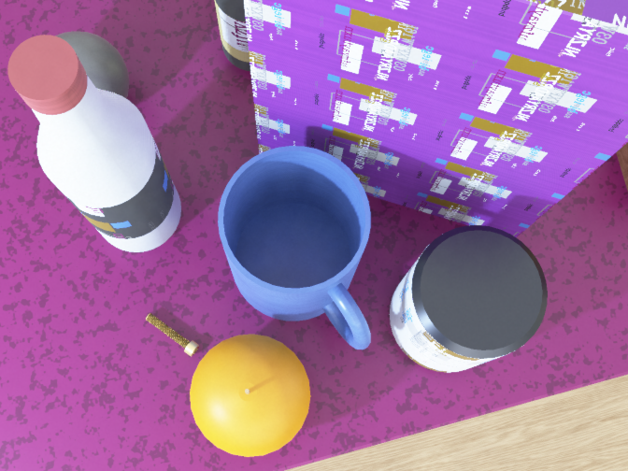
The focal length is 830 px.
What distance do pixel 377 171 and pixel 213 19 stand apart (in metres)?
0.184

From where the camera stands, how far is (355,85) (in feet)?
1.354

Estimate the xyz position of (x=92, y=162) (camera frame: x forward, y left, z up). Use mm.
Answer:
(407, 111, 37)

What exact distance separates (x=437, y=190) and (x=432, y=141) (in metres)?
0.077

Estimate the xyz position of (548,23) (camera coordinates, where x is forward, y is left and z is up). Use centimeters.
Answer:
(31.2, -8.7, 7.9)

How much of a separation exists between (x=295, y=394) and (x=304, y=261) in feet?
0.350

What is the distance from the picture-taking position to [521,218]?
527 millimetres

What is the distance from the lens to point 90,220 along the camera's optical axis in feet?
1.623

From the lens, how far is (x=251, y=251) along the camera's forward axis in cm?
56.2

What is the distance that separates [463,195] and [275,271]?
13.5cm

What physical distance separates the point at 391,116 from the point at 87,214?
0.184 meters

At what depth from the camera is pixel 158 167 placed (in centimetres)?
47.0

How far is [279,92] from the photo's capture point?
44.9 cm

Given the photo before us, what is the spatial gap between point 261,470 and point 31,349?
0.173 m

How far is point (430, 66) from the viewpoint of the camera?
0.371 metres

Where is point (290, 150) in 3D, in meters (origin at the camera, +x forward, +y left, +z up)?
(0.466, 0.013, 0.048)

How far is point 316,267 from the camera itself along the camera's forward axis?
56.1cm

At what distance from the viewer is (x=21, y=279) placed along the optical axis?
556 mm
